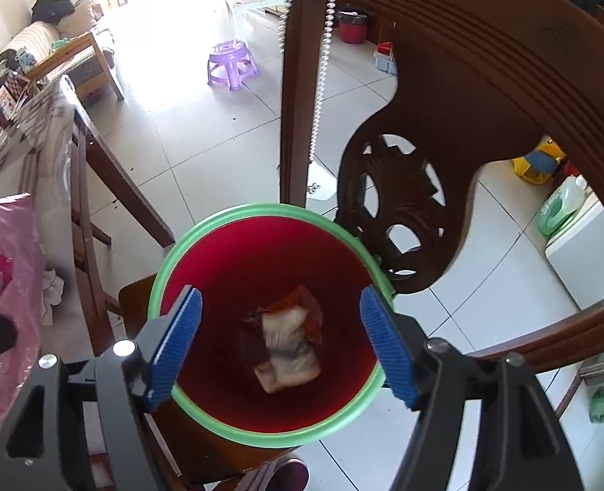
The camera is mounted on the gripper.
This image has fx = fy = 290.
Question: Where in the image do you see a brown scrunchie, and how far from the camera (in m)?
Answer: no brown scrunchie in this image

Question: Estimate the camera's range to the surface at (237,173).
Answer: 1.147 metres

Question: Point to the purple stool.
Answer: (233,64)

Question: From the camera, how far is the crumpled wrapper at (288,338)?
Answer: 0.352 metres

